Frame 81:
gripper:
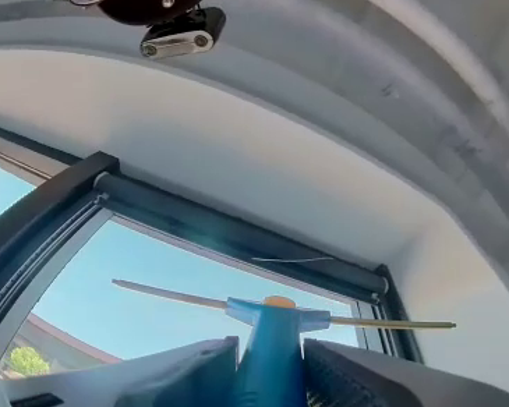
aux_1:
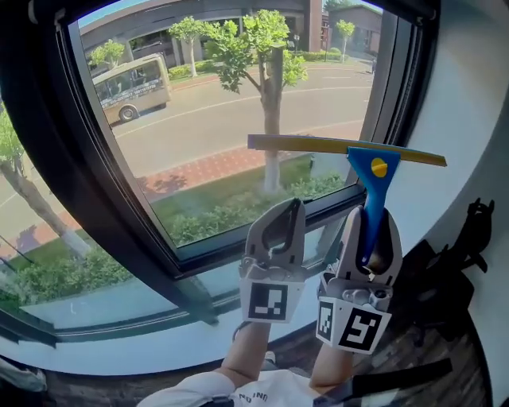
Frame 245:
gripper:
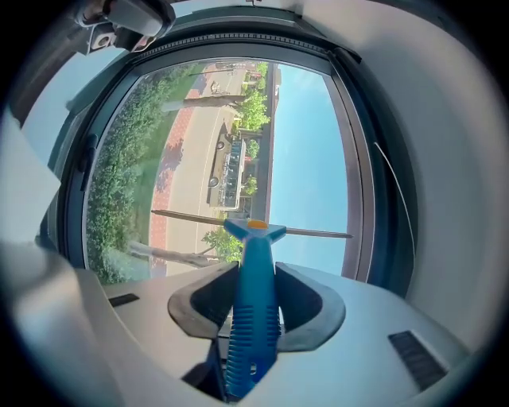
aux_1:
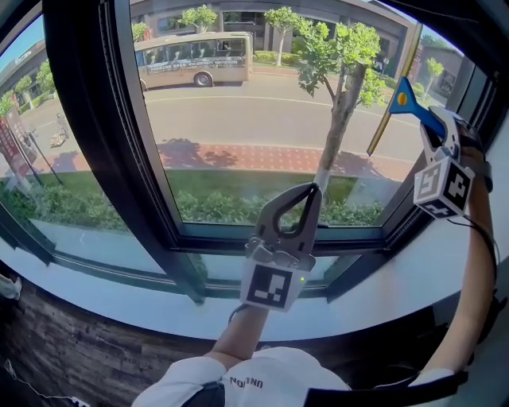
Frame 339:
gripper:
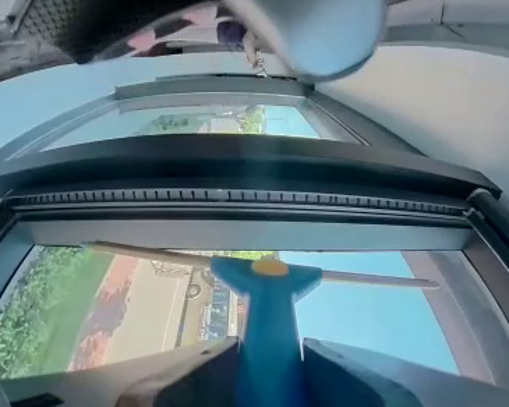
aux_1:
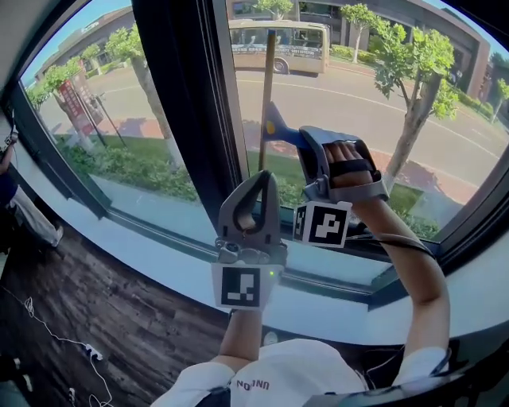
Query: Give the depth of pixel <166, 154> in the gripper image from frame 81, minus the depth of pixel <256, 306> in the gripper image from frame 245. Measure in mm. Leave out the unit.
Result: 391
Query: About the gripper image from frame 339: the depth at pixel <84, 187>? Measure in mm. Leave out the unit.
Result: 233
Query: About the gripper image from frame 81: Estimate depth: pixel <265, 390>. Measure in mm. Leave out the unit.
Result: 75
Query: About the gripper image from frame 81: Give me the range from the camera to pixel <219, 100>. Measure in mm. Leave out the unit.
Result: 399
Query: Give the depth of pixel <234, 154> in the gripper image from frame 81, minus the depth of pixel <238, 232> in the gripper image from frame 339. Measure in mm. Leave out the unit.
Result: 201
